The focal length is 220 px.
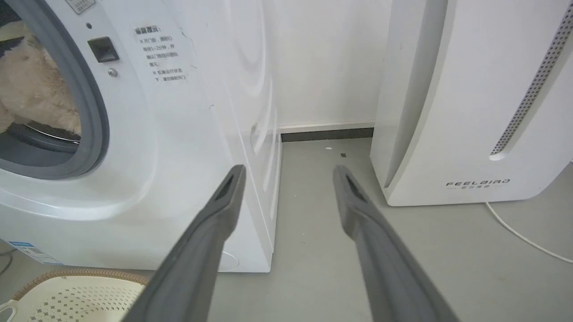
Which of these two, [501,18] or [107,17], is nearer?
[107,17]

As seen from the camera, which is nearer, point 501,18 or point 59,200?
point 501,18

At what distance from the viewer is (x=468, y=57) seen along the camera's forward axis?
1.050 feet

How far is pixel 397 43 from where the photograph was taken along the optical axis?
0.435 metres

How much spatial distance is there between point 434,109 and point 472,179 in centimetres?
24.4

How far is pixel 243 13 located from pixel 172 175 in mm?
288

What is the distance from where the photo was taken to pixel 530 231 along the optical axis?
49.6 centimetres

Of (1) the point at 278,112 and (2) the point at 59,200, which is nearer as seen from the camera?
(2) the point at 59,200

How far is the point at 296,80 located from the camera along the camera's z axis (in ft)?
2.414

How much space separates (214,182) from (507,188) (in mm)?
677

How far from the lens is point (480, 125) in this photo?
0.394 metres

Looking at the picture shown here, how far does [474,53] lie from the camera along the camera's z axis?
0.316 metres

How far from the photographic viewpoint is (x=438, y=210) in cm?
57.6

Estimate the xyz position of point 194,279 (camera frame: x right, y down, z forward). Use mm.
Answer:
(-25, 33, 60)

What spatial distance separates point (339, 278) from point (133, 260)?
1.490 feet

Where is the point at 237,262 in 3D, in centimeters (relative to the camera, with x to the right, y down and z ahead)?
(-9.9, 21.0, 44.5)

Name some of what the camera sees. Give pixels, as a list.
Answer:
- grey rubber ring [91,112]

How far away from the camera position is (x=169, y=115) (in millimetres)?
229
